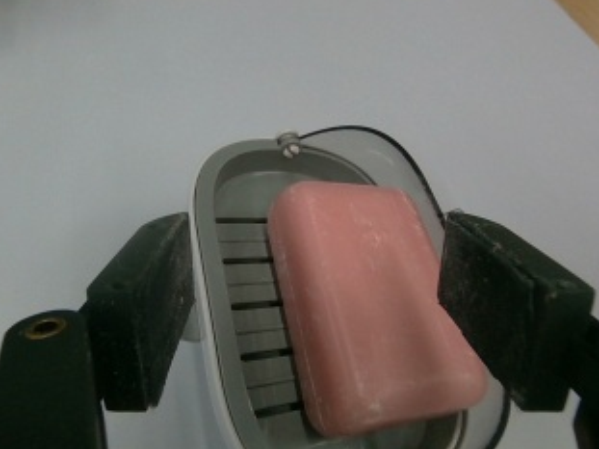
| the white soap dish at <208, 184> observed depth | 13 centimetres |
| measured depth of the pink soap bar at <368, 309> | 12 centimetres |
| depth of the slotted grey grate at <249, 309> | 13 centimetres |
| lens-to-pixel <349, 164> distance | 17 centimetres |
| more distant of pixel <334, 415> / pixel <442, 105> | Pixel <442, 105> |
